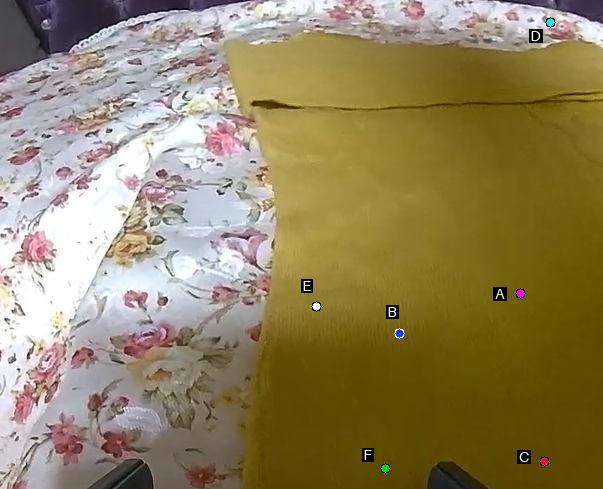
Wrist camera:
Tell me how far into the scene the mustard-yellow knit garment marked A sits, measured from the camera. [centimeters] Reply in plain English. Close to 21.9 cm.
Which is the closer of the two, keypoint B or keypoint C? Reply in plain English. Keypoint C, it seems.
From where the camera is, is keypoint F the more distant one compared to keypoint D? No.
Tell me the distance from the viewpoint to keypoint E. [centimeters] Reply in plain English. Somewhere near 22.0 cm.
